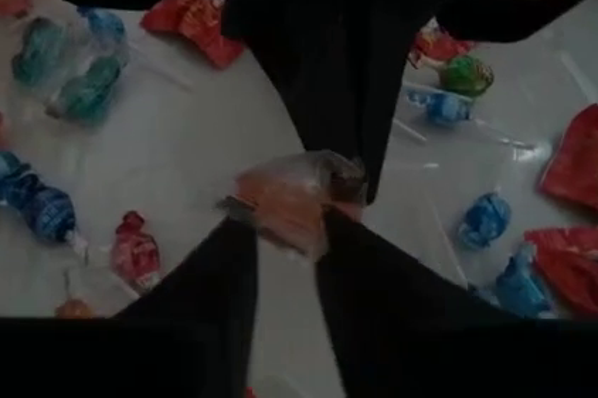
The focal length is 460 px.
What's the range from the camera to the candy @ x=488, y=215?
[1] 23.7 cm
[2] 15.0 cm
1
